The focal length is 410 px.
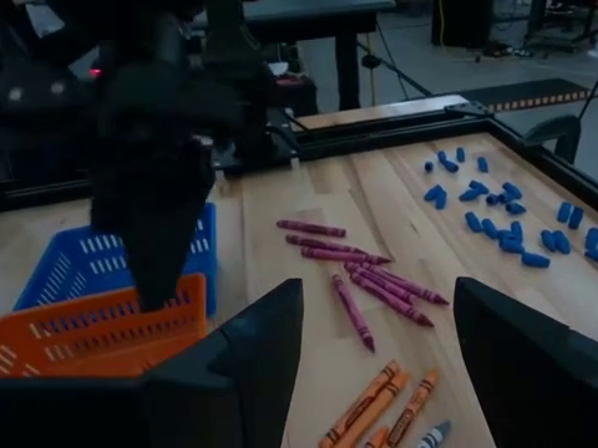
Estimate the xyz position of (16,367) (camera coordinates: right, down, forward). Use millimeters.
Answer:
(-205, 105, 315)

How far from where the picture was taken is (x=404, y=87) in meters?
3.10

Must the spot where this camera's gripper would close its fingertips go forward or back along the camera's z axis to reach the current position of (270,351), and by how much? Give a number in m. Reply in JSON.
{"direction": "back", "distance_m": 0.033}

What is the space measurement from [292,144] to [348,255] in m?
0.25

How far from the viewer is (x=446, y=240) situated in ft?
1.35

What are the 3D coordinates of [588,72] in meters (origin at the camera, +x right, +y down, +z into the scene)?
(2.398, -1.257, 3.095)

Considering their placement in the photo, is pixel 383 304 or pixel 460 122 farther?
pixel 460 122

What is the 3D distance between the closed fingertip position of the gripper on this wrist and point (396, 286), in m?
0.27

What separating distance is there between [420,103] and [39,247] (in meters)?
0.63

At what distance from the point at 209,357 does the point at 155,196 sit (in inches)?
7.54

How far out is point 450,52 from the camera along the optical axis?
403.3cm

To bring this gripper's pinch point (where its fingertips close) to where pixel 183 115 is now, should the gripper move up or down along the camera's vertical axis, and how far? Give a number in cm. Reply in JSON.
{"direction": "up", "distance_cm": 7.3}

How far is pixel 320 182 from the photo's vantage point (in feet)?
1.80

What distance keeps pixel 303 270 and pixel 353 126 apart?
0.32m

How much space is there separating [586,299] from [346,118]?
0.49 meters

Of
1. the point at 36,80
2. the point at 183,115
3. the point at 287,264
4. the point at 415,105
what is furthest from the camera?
the point at 415,105

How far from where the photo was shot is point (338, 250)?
0.42 meters

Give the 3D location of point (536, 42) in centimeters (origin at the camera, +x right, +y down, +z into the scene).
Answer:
(228.5, -174.9, 365.4)

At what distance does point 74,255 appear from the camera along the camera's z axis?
41.6cm

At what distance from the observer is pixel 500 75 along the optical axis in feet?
10.79

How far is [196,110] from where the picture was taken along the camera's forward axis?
0.21m

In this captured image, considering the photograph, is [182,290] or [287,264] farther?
[287,264]

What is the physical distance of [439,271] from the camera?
1.232 ft

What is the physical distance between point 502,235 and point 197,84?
32.6 centimetres

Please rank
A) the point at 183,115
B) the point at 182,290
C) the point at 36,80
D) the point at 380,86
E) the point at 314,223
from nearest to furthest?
the point at 183,115 → the point at 36,80 → the point at 182,290 → the point at 314,223 → the point at 380,86

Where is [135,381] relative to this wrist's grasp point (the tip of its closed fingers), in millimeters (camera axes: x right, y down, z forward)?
(-36, -5, -70)

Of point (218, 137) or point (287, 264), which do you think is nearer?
point (218, 137)
